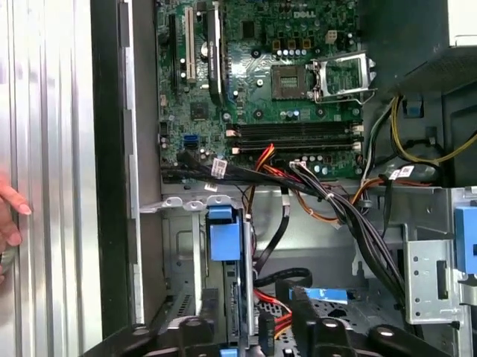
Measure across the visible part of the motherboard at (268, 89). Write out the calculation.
Real size ≈ 24.3 cm
Edge pixels: (159, 89), (367, 89)
Size in pixels = 367 - 159 = 208 px
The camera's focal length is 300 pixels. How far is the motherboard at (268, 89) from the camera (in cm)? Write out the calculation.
Depth = focal length · real size / size in pixels = 300 · 24.3 / 208 = 35.0 cm
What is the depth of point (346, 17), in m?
0.357
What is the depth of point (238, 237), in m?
0.218
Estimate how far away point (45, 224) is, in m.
0.373
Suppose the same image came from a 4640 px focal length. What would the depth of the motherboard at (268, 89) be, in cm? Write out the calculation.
Depth = focal length · real size / size in pixels = 4640 · 24.3 / 208 = 542.1 cm
